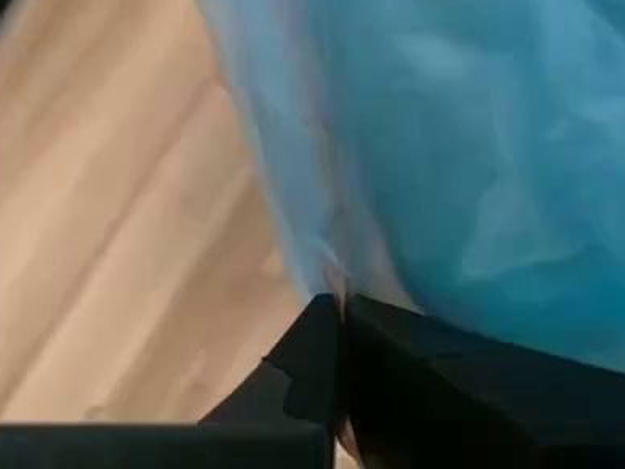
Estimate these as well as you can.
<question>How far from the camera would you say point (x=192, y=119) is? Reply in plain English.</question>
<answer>Around 12.6 inches.</answer>
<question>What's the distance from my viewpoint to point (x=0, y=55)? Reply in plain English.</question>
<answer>It's roughly 12.6 inches from the lens.</answer>
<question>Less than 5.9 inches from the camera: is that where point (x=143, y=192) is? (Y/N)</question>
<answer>N</answer>
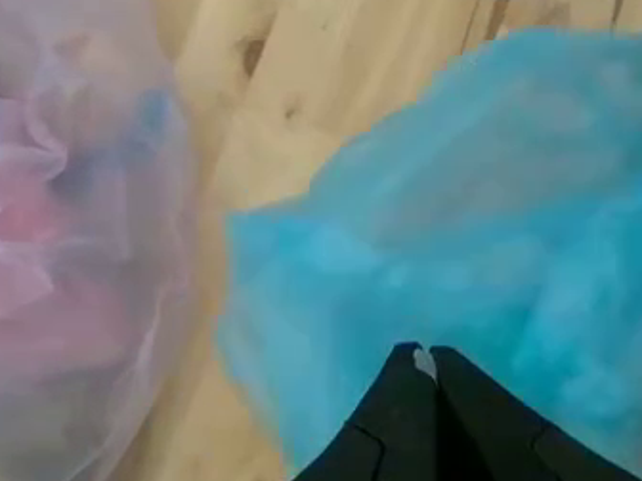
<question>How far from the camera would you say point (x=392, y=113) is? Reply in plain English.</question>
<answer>Around 15.1 inches.</answer>
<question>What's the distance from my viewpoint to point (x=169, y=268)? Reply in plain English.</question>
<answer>It's roughly 11.7 inches from the lens.</answer>
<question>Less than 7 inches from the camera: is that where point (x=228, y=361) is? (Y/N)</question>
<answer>N</answer>
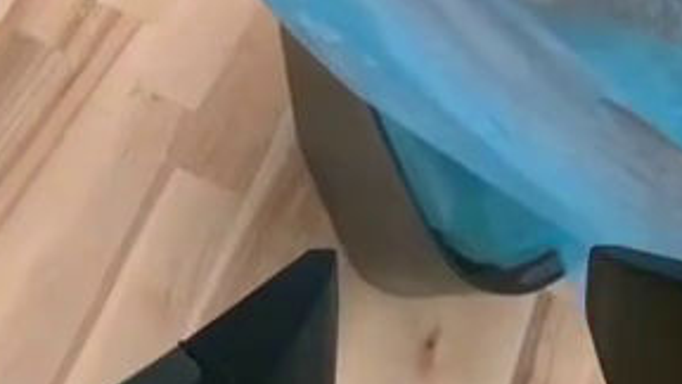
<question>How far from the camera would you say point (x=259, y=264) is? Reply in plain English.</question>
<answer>Around 17.2 inches.</answer>
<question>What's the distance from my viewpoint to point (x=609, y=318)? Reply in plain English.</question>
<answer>It's roughly 3.8 inches from the lens.</answer>
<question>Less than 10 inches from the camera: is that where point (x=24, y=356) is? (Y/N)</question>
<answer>N</answer>
